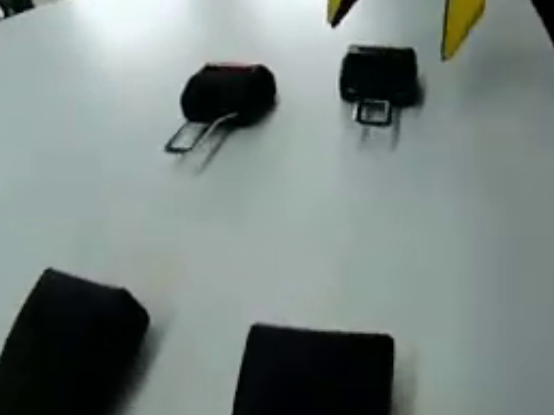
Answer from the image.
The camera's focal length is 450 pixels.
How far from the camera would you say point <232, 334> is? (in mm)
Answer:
178 millimeters.
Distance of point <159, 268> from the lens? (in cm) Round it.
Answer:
21 centimeters.
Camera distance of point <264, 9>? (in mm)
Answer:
416 millimeters.
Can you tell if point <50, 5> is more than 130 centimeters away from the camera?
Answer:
No.
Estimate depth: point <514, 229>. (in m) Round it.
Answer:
0.20 meters.
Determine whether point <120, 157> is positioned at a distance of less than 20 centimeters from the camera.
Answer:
No.
